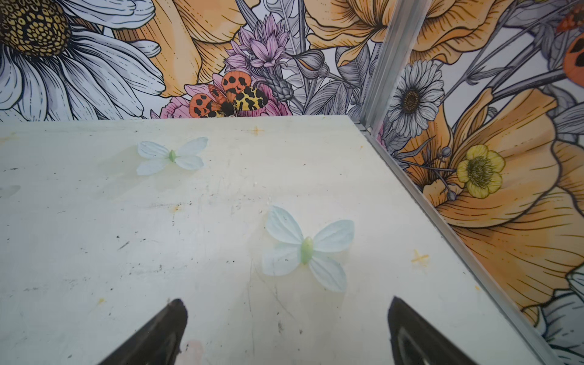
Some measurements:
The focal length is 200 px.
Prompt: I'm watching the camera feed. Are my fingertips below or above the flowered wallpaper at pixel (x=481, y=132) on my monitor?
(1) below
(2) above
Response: 1

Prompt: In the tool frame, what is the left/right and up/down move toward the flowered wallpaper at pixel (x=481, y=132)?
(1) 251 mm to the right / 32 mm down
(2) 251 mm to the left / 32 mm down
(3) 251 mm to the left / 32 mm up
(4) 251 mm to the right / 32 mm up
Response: 4

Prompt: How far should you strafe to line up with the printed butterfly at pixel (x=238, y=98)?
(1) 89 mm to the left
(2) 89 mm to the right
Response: 1

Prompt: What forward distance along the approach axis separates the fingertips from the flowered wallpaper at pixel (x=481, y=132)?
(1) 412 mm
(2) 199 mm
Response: 2

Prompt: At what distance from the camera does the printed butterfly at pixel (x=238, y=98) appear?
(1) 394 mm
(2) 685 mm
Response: 1

